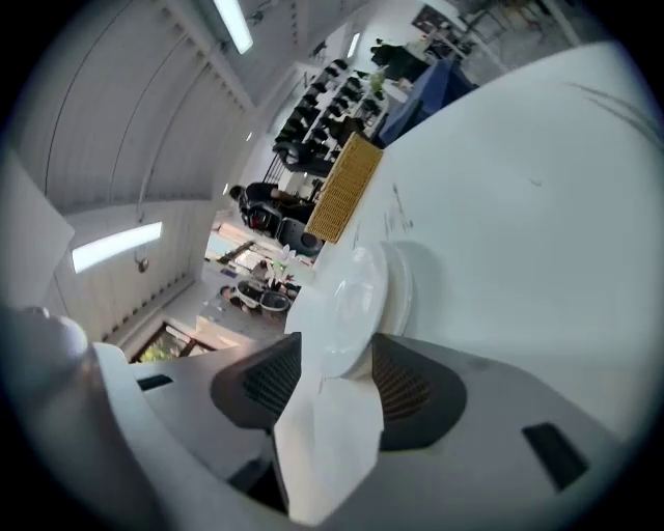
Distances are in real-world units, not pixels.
distance between point (205, 214) and point (327, 115) - 292 centimeters.
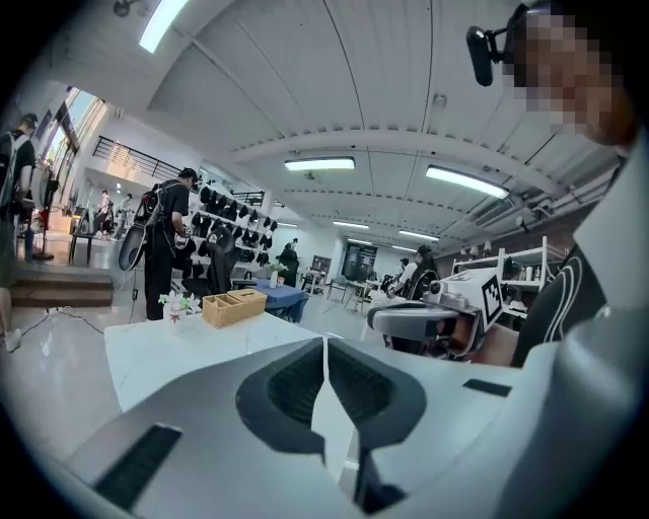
distance between point (446, 287) and point (259, 152) - 334 centimeters.
